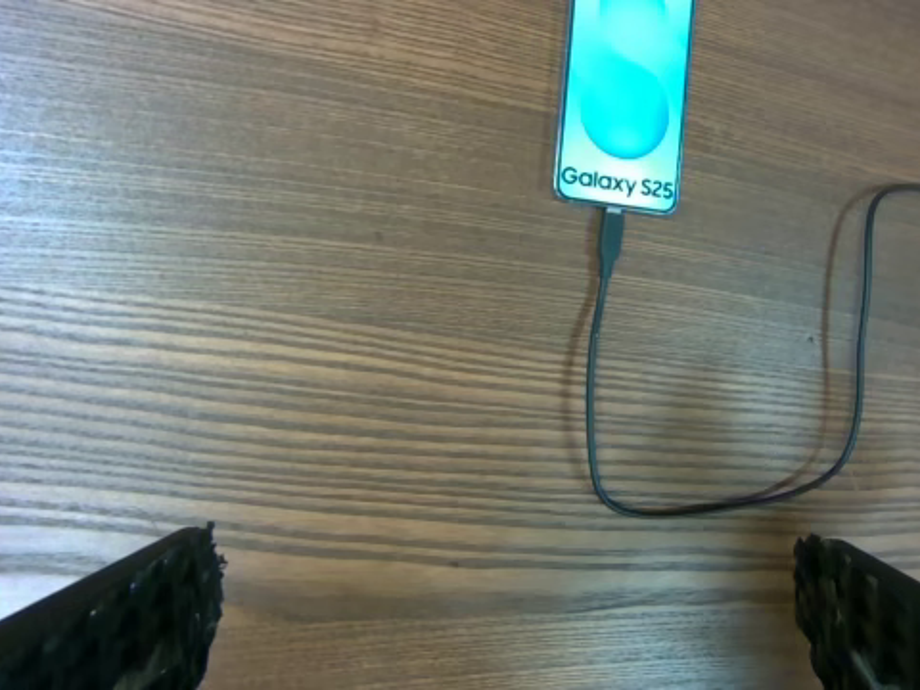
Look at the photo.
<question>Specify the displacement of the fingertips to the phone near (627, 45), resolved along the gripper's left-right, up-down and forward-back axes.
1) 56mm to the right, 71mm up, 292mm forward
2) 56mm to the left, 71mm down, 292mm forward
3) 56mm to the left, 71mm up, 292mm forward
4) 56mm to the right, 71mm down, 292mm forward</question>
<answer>1</answer>
